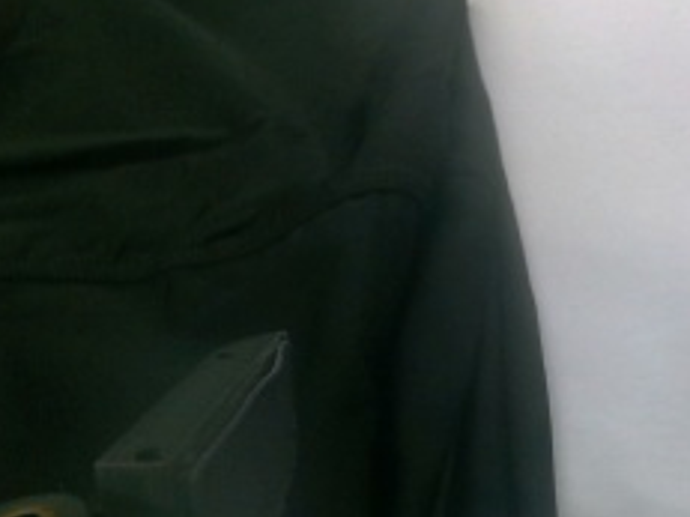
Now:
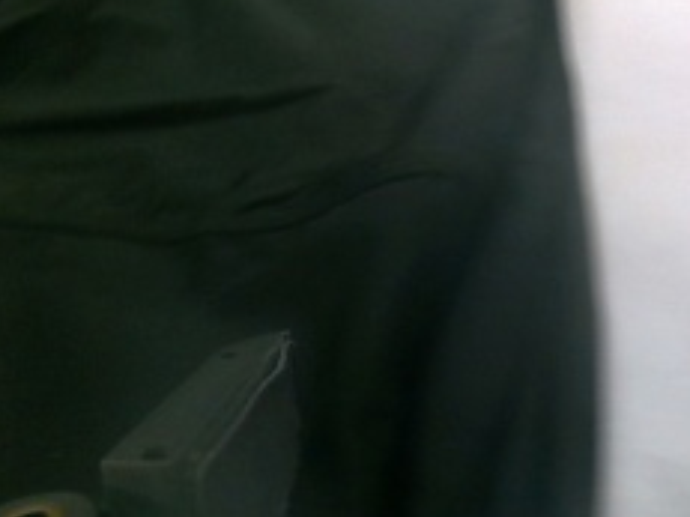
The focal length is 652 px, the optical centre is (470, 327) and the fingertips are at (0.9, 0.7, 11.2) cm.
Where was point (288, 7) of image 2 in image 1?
[211, 31]
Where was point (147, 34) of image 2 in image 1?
[71, 68]
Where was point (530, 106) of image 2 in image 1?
[459, 121]
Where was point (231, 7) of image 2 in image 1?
[159, 31]
